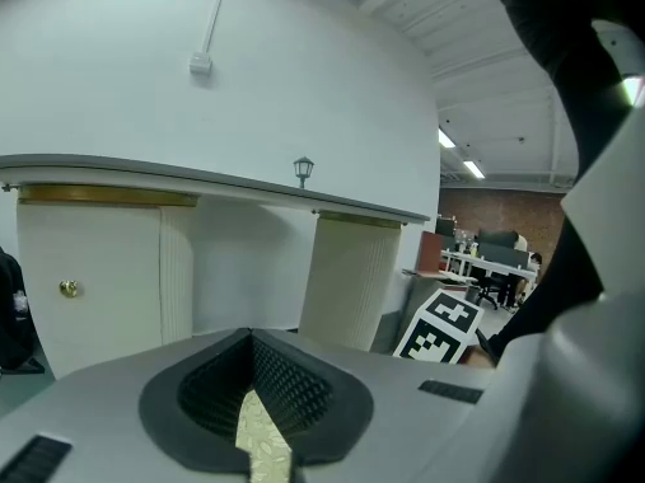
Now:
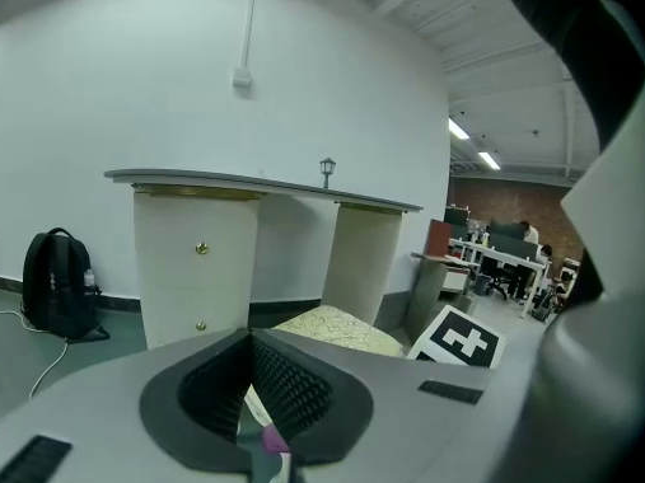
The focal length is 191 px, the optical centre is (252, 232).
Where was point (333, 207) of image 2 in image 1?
[311, 219]
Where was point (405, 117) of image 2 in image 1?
[392, 117]
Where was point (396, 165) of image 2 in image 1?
[384, 170]
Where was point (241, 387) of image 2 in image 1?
on the gripper
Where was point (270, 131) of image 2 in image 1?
[233, 125]
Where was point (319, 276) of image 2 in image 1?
[296, 301]
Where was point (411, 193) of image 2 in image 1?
[401, 202]
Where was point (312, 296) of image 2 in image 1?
[287, 325]
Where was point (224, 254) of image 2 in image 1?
[117, 295]
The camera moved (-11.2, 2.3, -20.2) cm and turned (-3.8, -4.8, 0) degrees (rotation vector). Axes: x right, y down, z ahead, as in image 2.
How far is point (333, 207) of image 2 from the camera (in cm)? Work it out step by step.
In image 1: (311, 219)
Lens distortion: small
Corrected for the turn = (311, 219) rotated by (3.8, 4.8, 0) degrees = (330, 206)
Disparity in x = 330 − 333 = -3 px, too small to triangulate
Estimated depth ≈ 108.0 cm
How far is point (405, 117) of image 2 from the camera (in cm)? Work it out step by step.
In image 1: (392, 117)
Lens distortion: too large to triangulate
Estimated depth ≈ 105.4 cm
